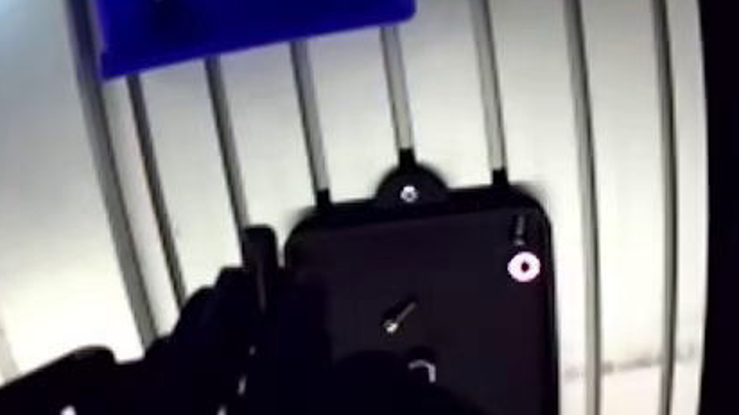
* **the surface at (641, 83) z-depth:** 14 inches
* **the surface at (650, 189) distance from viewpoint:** 15 inches
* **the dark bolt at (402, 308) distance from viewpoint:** 16 inches
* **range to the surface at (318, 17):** 12 inches
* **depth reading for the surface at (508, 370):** 16 inches
